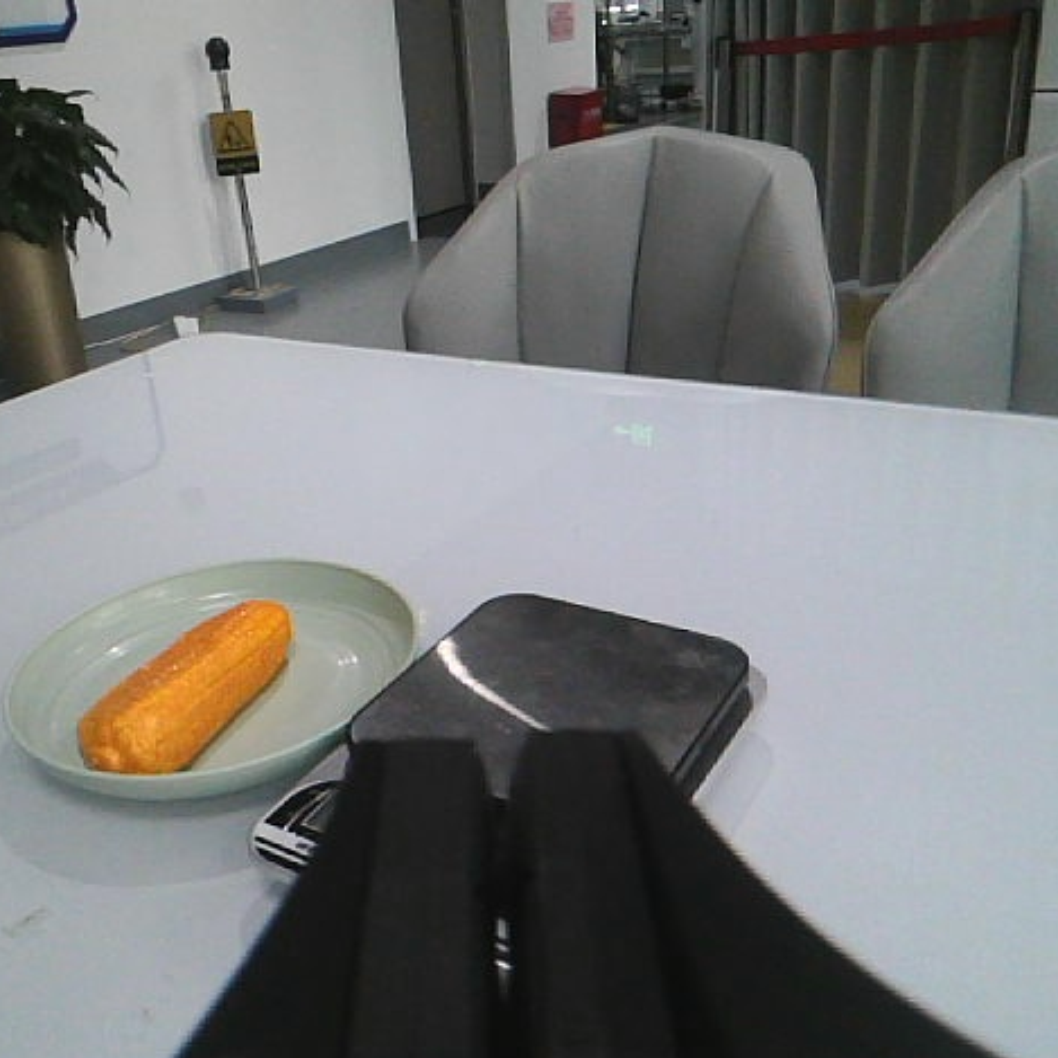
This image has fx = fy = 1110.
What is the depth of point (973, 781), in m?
0.458
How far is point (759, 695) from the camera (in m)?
0.499
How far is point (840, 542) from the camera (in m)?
0.661
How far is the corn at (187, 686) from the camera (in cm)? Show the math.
Actual size ≈ 4.4 cm
Edge pixels: (159, 657), (227, 726)
Size in pixels = sqrt((227 - 159)^2 + (726 - 657)^2) = 97 px
Depth = focal length * actual size / size in pixels = 1110 * 4.4 / 97 = 50.4 cm
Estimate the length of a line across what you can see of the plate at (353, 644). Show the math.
Actual size ≈ 19.1 cm
Edge pixels: (16, 740), (414, 621)
Size in pixels = sqrt((414 - 16)^2 + (740 - 621)^2) = 415 px
